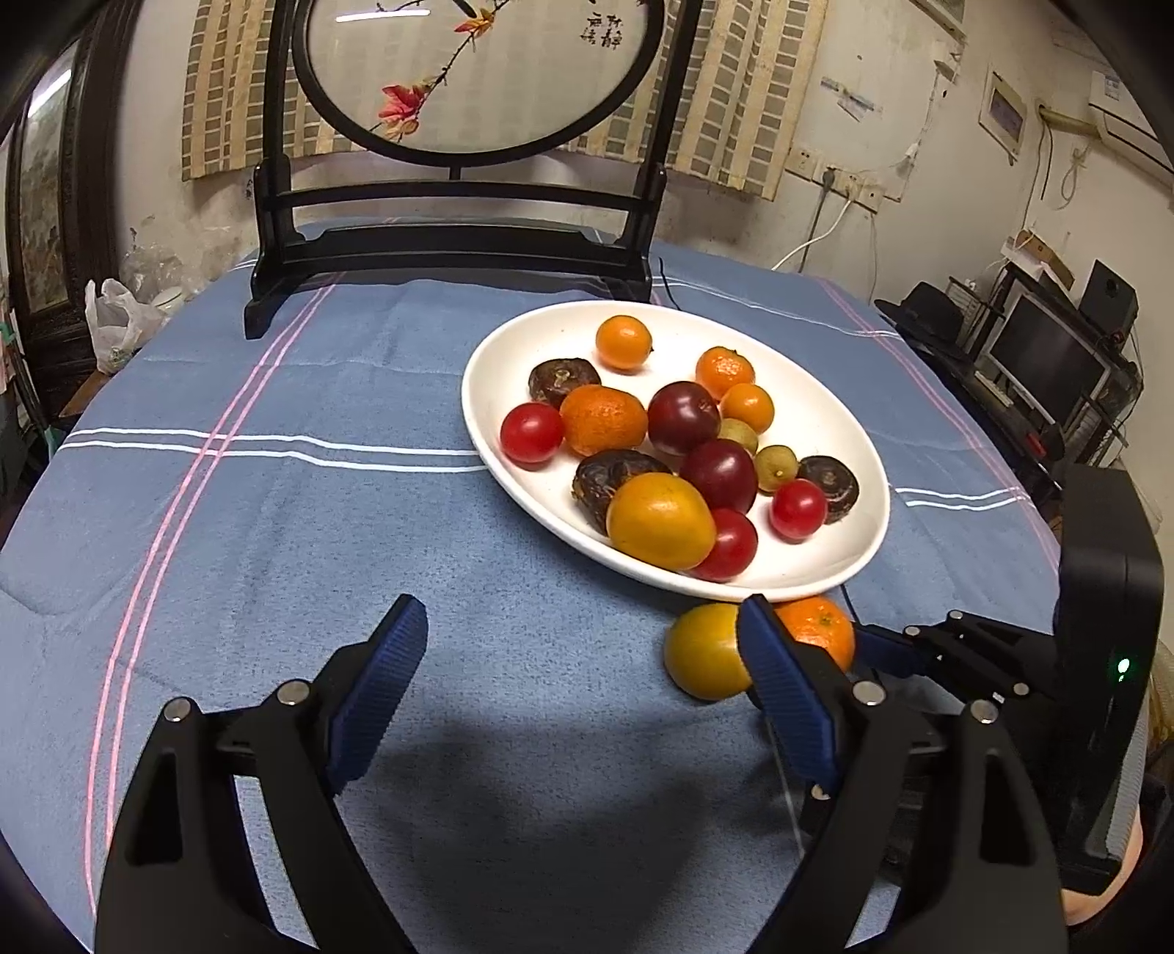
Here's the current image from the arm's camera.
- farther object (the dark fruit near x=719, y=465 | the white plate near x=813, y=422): The white plate
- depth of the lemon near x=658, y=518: 156 mm
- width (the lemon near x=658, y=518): 41 mm
